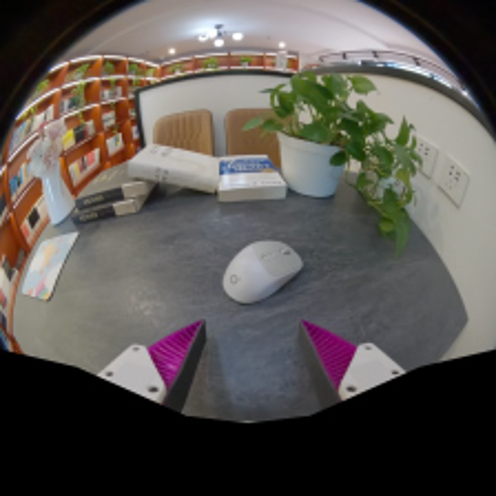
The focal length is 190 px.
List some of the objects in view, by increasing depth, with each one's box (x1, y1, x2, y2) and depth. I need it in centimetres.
- white computer mouse: [224, 241, 303, 303]; 21.6 cm
- potted green plant: [244, 71, 421, 255]; 24.3 cm
- gray book: [75, 162, 157, 210]; 35.4 cm
- white vase: [277, 133, 343, 197]; 35.4 cm
- white book: [128, 144, 219, 193]; 38.7 cm
- white book: [217, 155, 288, 202]; 40.3 cm
- brown chair: [226, 108, 281, 166]; 88.6 cm
- brown chair: [153, 108, 213, 155]; 103.0 cm

